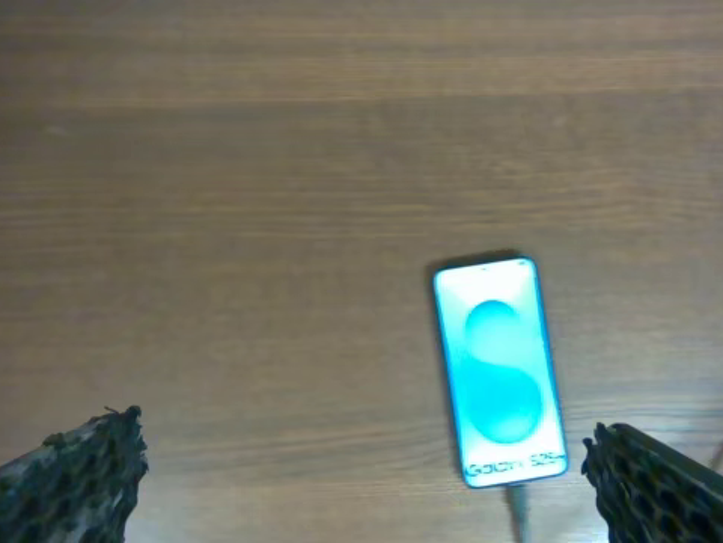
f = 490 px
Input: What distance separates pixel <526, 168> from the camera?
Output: about 0.369 m
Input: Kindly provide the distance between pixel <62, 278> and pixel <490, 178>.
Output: about 0.325 m
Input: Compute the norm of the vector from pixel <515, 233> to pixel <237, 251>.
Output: about 0.208 m
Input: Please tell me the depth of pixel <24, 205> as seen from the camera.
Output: about 0.365 m
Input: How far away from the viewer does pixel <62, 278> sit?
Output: about 0.361 m
